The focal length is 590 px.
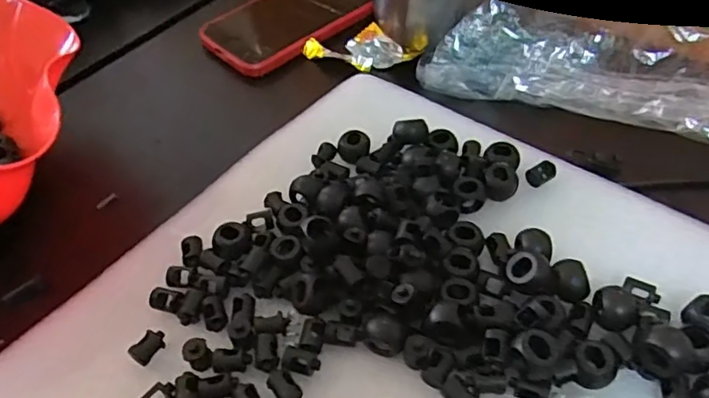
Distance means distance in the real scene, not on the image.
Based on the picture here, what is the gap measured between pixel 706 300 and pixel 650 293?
0.065 ft

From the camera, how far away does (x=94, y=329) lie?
0.258 meters

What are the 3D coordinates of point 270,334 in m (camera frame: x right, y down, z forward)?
(-0.034, 0.056, 0.242)

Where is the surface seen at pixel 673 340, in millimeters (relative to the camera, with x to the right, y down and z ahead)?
(115, 51, 212)

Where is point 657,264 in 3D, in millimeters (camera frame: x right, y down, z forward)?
(134, 29, 262)

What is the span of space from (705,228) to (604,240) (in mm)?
46

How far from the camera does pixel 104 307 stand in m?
0.265

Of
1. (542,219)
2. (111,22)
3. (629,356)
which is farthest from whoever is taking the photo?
(111,22)

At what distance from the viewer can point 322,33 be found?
1.297ft

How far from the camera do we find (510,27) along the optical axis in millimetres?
328

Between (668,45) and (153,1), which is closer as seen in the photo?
(668,45)

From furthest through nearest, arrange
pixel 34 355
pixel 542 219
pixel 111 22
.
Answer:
pixel 111 22 → pixel 542 219 → pixel 34 355

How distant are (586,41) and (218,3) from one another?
11.09 inches

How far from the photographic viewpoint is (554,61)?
12.36 inches

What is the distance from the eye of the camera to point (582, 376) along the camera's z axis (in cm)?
22.0

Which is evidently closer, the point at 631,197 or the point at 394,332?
the point at 394,332

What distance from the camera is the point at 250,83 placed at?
15.70 inches

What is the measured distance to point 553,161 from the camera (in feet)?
0.963

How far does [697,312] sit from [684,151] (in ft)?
0.373

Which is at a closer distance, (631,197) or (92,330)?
(92,330)

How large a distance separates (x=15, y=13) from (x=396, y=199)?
24.2cm

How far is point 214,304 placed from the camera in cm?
25.3

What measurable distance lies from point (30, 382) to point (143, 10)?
0.347 metres
